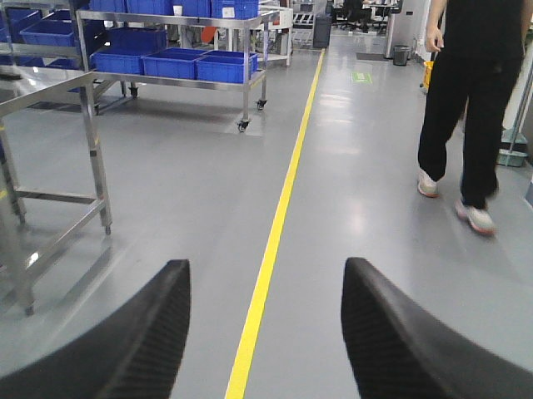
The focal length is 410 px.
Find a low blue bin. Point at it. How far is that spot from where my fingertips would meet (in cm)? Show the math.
Where the fingertips would meet: at (266, 288), depth: about 12.0 cm
Low blue bin: at (171, 62), depth: about 344.7 cm
Forward = object depth - fingertip depth = 344.7 - 12.0 = 332.7 cm
Right of the fingertips: about -79.2 cm
Down from the fingertips: about -106.5 cm
Total distance = sqrt(forward^2 + right^2 + down^2) = sqrt(332.7^2 + (-79.2)^2 + (-106.5)^2) = 358.2 cm
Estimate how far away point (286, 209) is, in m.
2.301
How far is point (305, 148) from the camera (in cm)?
319.3
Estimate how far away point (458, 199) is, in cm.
238.7
